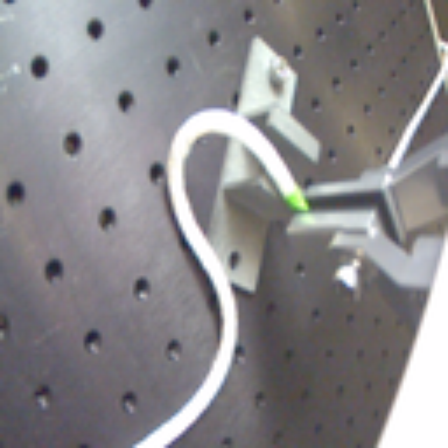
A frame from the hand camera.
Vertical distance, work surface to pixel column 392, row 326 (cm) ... 0.0
